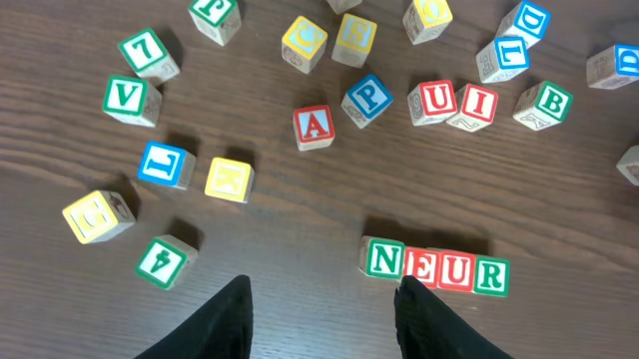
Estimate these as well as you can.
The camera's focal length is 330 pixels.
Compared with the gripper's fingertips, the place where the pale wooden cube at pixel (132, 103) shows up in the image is higher.
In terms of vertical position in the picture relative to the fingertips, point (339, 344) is further down.
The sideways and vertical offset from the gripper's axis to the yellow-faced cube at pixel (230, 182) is 7.1 centimeters left and 4.1 centimeters down.
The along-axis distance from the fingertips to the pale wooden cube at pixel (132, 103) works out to 18.1 centimeters.
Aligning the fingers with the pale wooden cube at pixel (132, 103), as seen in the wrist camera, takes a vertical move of 1.5 centimeters up.
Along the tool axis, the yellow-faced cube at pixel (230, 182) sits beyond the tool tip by 15.5 centimeters.
